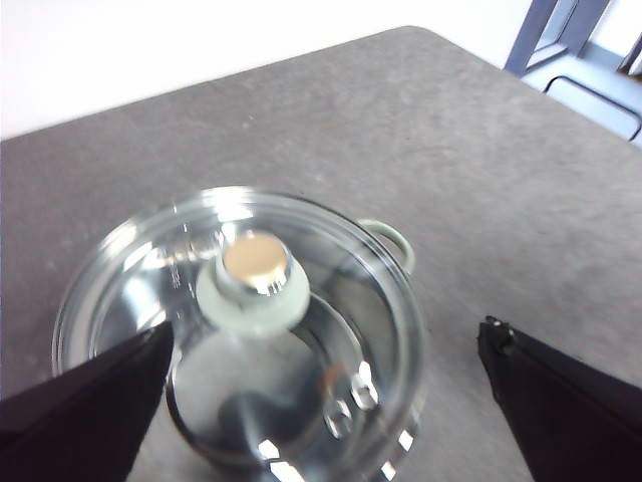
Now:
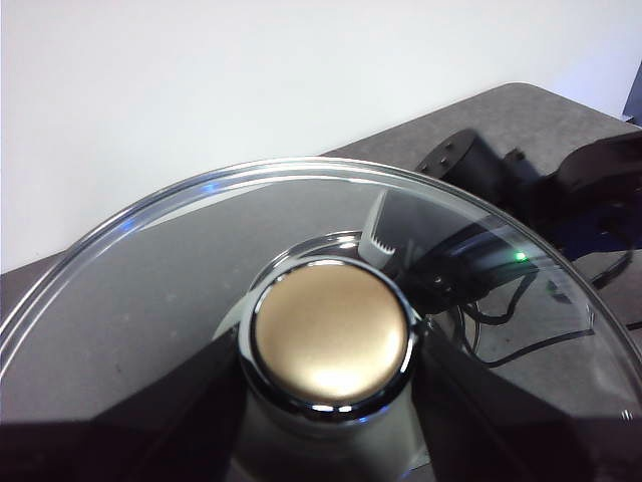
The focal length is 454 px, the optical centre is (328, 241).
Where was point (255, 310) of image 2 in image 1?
moved
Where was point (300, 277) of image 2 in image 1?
moved
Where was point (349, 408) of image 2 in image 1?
moved
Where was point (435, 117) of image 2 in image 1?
[331, 55]
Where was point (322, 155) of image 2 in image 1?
[193, 86]
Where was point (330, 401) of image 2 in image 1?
moved
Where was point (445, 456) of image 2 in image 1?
on the gripper
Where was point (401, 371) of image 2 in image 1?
moved
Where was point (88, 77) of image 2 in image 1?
out of view
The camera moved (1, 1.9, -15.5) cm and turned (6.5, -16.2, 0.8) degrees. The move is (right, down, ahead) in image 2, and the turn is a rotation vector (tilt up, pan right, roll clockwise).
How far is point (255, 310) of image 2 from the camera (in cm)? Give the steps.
Match in image 1: it moved, so can't triangulate
Depth by eye ≈ 10.8 cm
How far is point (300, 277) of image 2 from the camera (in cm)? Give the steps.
Match in image 1: it moved, so can't triangulate
Depth by eye ≈ 11.3 cm
